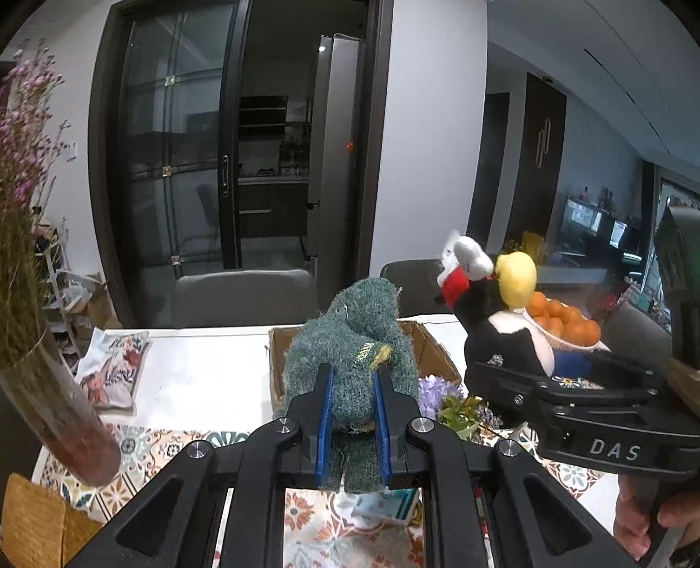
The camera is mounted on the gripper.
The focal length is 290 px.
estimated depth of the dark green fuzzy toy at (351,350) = 12.9 cm.
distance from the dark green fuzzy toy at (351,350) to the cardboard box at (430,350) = 31.1 cm.
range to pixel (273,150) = 319.6 cm.
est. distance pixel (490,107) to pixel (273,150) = 263.9 cm.
